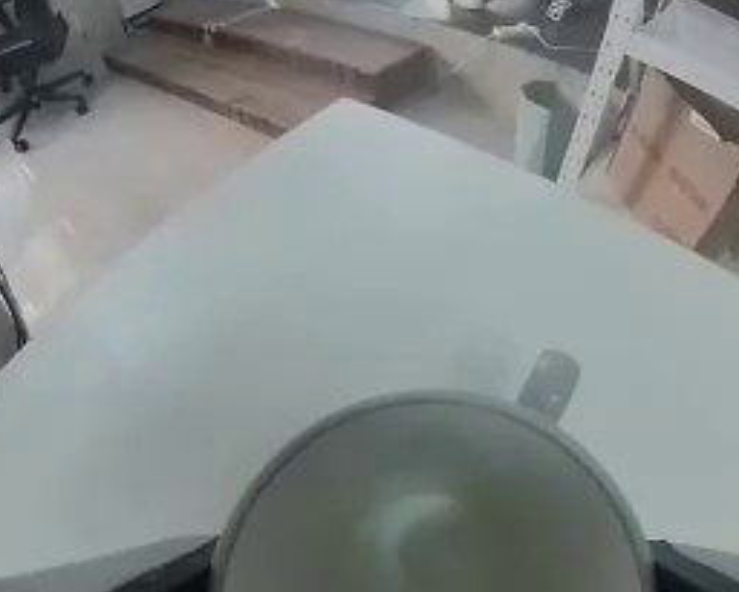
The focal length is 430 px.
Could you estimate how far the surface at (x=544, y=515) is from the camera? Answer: 6.4 centimetres
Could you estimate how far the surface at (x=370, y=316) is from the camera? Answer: 22.6 centimetres
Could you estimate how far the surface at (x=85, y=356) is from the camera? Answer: 22.3 centimetres
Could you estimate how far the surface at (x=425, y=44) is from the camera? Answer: 174.6 centimetres
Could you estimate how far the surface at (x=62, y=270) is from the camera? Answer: 141.9 centimetres
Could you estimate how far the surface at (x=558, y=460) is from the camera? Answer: 6.6 centimetres
